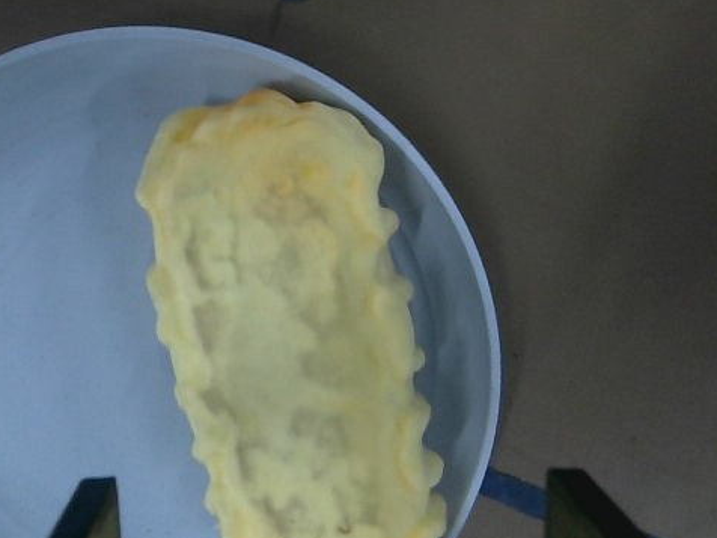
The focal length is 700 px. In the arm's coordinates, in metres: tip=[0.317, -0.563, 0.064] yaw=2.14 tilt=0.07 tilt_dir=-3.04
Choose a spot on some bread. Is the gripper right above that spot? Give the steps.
Bread: at (288, 356)
Spot straight below the gripper: (320, 460)
Gap right in the image ≈ -0.008 m
Gap up in the image ≈ 0.026 m
Image right, in the arm's axes = (cos(yaw), sin(yaw)) = (cos(2.14), sin(2.14)) = (-0.539, 0.842)
Image up, in the arm's axes = (-sin(yaw), cos(yaw)) = (-0.842, -0.539)
Move = gap right · image right + gap up · image up = -0.008 · (-0.539, 0.842) + 0.026 · (-0.842, -0.539) = (-0.018, -0.021) m
Target = tip + move = (0.317, -0.563) + (-0.018, -0.021) = (0.299, -0.584) m
Length of the move = √((-0.018)² + (-0.021)²) = 0.028 m
Lined up (within 0.02 m)? 0.028 ≥ 0.02, so no
